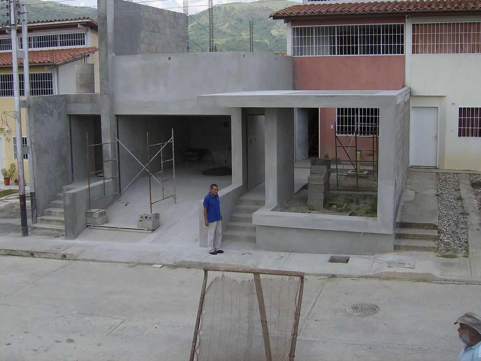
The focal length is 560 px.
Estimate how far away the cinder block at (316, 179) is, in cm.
1293.8
